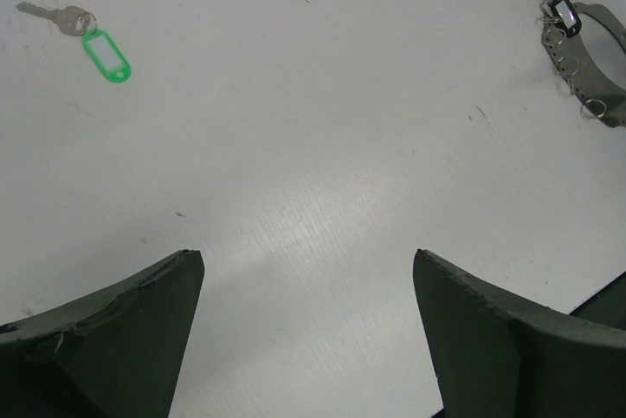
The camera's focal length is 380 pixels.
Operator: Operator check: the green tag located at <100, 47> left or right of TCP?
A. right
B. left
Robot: B.
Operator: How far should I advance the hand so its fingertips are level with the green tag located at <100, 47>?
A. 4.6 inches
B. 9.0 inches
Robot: B.
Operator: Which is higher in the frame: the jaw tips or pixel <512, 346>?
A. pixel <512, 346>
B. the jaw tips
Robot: B.
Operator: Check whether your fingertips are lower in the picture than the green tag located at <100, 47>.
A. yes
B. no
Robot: A.
